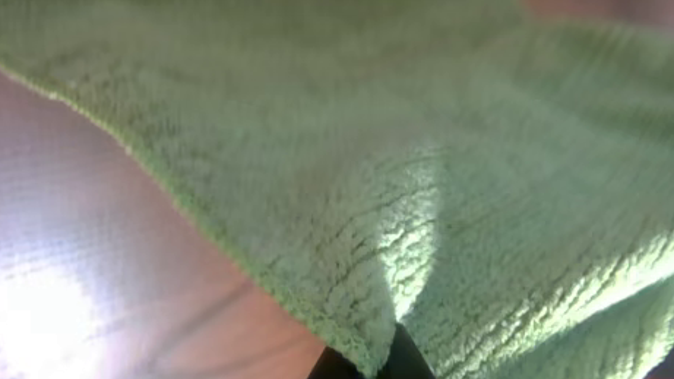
Prompt: Find the distance between point <105, 173> and the camera. Use a full sentence.
Response: Point <105, 173> appears at a camera distance of 21.6 centimetres.

Prompt: depth of point <59, 250>
Use a full sentence.
Response: The estimated depth of point <59, 250> from the camera is 21.6 centimetres.

Prompt: What's the difference between how far point <167, 353> is and how far point <247, 18> is from the camera? Use a full sentence.
Response: Taking point <247, 18> as the reference, point <167, 353> is farther away by 5.1 centimetres.

Prompt: What's the distance to point <54, 117> from the camera position? Use a full sentence.
Response: The distance between the lens and point <54, 117> is 19.5 centimetres.

Prompt: Is point <89, 236> more remote from the camera than point <376, 325>? True or false?
Response: true

